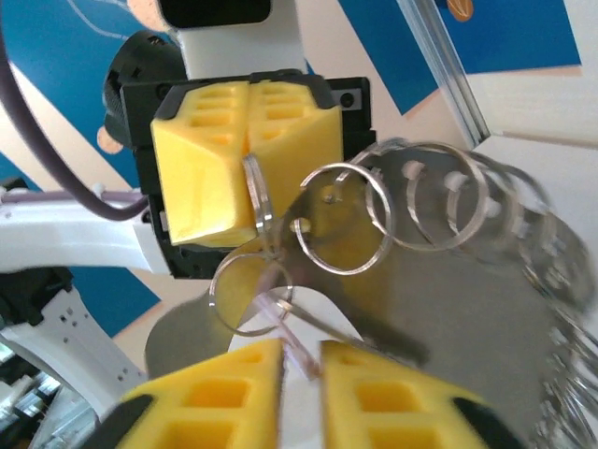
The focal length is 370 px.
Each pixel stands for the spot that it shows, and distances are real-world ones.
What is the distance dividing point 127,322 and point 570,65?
0.913 meters

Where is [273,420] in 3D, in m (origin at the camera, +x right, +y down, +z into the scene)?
(-0.004, 0.034, 0.064)

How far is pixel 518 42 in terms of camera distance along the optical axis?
0.574 m

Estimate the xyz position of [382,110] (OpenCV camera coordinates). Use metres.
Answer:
(0.177, -0.235, 0.760)

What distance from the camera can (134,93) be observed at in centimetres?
14.0

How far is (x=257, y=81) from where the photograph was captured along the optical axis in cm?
12.4

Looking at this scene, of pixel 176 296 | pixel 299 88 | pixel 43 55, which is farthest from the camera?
pixel 176 296

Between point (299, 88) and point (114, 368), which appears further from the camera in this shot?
point (114, 368)

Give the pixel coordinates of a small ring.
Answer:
(245, 292)

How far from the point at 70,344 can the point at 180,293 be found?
0.391 metres

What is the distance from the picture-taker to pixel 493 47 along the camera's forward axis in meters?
0.623

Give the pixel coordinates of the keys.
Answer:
(301, 355)

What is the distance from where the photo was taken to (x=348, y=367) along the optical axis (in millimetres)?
75

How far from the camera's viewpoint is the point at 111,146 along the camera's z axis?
0.672m

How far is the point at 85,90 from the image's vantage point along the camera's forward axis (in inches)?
24.94

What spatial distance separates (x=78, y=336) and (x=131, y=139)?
351mm

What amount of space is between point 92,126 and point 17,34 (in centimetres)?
17.0

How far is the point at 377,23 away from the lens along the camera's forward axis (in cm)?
70.1

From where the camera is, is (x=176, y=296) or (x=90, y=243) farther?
(x=176, y=296)
